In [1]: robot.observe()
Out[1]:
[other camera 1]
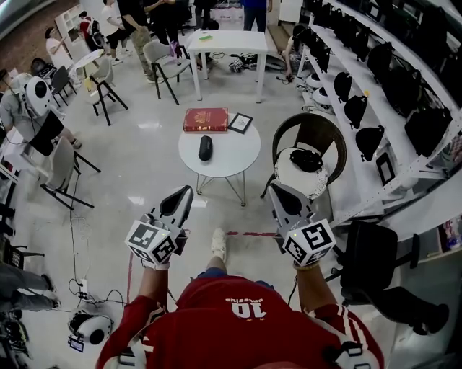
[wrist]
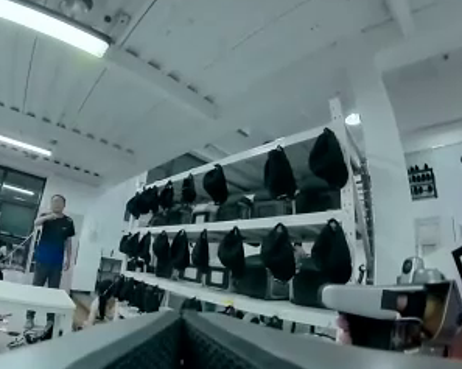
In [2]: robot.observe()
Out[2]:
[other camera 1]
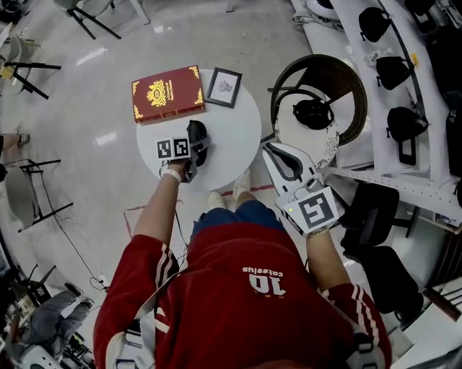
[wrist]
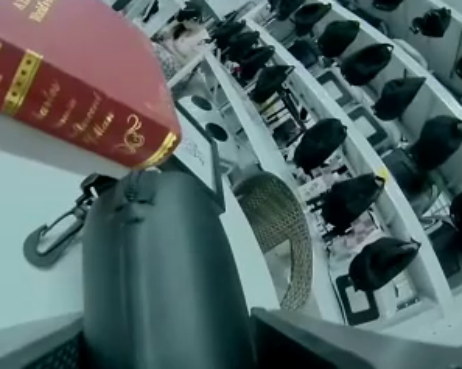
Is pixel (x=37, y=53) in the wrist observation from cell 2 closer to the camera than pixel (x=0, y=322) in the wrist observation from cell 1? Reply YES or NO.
YES

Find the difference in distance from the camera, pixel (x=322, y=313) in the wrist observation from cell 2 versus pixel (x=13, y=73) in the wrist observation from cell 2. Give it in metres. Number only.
0.72

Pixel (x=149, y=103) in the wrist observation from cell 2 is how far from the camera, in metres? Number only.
0.15

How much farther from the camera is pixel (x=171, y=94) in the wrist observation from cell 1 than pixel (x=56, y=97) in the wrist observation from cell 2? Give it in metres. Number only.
2.04

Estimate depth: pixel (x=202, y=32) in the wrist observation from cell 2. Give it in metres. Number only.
1.83

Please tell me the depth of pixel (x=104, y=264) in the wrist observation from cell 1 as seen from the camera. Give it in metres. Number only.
4.36

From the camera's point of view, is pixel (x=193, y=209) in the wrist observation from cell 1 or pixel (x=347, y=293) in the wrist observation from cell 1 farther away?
pixel (x=193, y=209) in the wrist observation from cell 1

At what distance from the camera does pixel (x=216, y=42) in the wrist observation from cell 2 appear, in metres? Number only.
1.51

